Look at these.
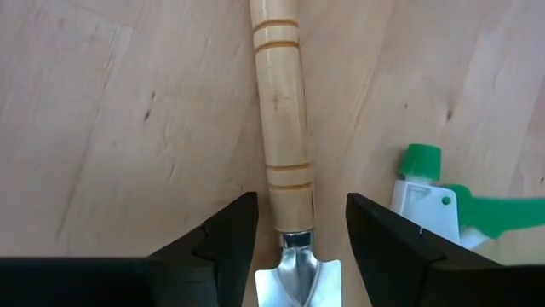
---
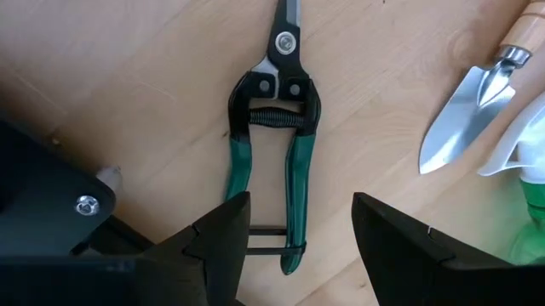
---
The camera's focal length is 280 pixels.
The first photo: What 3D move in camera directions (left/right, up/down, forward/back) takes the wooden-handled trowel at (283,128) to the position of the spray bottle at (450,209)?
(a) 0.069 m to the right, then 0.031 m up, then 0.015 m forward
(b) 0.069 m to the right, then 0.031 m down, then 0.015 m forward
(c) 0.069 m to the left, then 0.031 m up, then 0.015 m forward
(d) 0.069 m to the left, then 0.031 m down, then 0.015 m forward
(b)
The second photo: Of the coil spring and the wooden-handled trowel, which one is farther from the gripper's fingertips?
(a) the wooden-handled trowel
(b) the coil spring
(a)
